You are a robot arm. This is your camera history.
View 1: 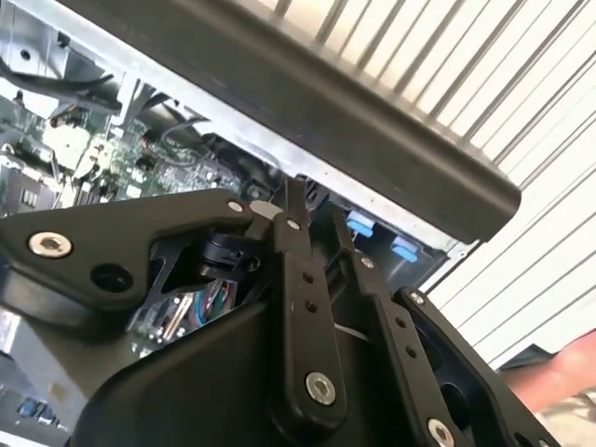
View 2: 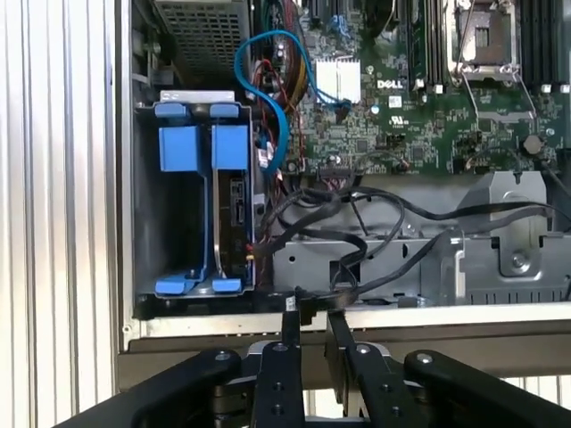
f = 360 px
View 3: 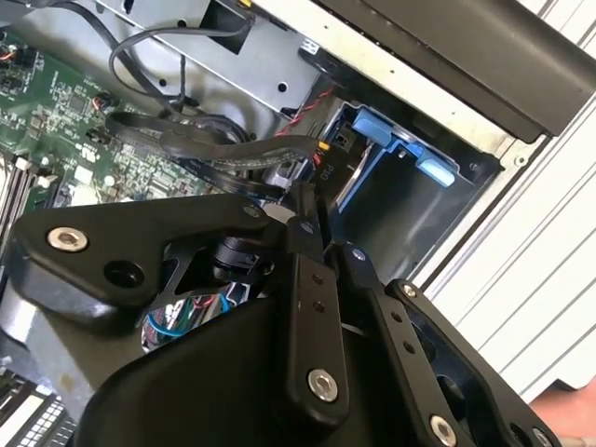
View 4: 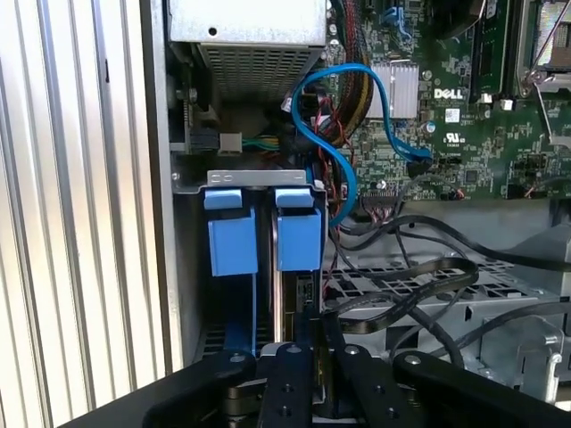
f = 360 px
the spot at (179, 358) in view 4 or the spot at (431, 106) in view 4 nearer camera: the spot at (179, 358) in view 4
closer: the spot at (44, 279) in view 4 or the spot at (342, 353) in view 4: the spot at (342, 353) in view 4
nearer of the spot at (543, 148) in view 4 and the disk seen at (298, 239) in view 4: the disk seen at (298, 239) in view 4
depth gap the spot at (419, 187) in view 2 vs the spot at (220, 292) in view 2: 16.2cm
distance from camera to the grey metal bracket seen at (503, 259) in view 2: 28.3cm
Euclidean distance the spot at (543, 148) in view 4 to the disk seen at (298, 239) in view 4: 29.1cm
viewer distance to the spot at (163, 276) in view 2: 25.4cm
